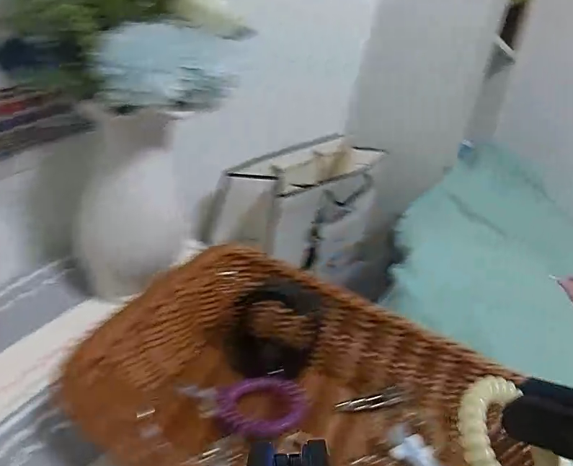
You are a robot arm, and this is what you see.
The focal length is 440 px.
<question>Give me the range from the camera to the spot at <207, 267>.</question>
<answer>Around 0.322 m.</answer>
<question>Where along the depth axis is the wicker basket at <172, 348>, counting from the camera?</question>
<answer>Around 0.291 m.</answer>
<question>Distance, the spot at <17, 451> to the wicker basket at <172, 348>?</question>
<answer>Around 0.130 m.</answer>
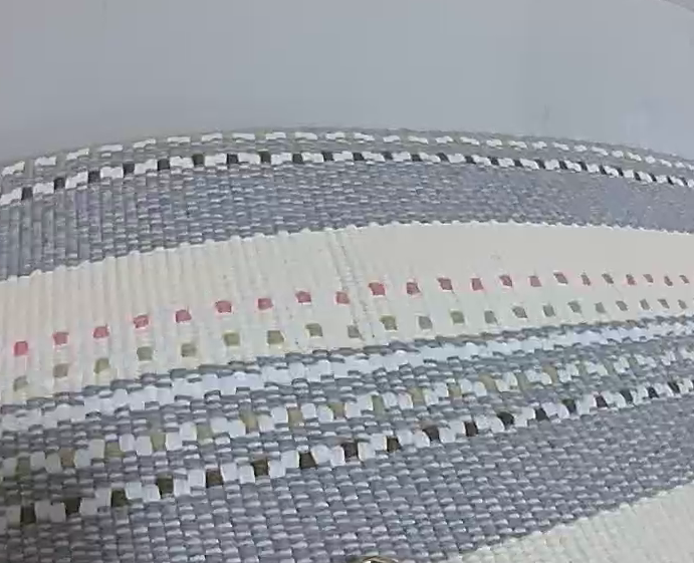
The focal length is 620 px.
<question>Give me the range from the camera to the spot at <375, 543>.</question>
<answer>Around 0.146 m.</answer>
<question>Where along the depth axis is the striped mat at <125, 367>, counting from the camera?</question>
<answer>Around 0.172 m.</answer>
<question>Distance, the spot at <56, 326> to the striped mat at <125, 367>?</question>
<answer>Around 0.029 m.</answer>
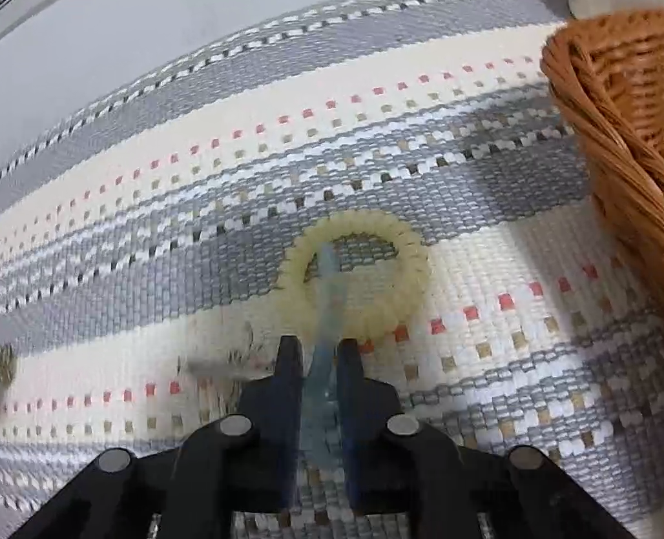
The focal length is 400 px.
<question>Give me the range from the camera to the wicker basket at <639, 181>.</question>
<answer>Around 0.070 m.</answer>
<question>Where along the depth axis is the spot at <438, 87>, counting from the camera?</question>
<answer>Around 0.187 m.</answer>
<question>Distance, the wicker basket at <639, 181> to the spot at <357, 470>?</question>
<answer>Around 0.089 m.</answer>
